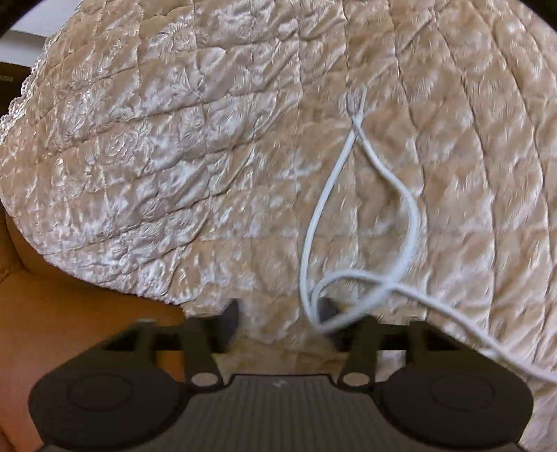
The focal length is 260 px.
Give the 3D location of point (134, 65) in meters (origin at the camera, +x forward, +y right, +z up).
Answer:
(0.116, -0.093, 0.113)

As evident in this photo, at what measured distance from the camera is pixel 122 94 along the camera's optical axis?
12.0 cm

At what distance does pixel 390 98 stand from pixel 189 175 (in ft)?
0.473

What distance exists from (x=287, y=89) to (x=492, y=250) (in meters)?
0.172

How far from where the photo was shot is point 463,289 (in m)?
0.112

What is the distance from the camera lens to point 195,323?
0.088m

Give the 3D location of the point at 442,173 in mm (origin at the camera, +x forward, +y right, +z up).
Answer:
(119, 91, 38)

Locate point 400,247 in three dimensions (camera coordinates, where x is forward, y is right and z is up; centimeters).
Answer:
(13.2, 6.8, -0.2)

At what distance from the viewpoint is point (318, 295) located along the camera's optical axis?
0.159 meters

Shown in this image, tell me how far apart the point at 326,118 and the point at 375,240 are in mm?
87

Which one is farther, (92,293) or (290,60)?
(92,293)

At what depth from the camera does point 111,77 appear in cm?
11.4

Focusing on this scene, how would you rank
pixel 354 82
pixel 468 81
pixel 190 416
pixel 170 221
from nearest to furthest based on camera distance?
1. pixel 190 416
2. pixel 468 81
3. pixel 354 82
4. pixel 170 221

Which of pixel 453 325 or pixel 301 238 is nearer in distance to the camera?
pixel 453 325

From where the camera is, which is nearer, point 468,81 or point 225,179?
point 468,81

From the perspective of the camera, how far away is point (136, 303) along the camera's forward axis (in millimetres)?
226

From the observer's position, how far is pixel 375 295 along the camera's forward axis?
5.39 inches

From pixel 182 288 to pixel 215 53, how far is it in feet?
0.634

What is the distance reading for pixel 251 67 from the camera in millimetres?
147

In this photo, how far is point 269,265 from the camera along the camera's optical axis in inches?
7.07

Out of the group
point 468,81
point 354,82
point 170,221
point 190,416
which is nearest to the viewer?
point 190,416

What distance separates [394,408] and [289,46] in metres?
0.208

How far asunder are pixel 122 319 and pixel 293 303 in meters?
0.167
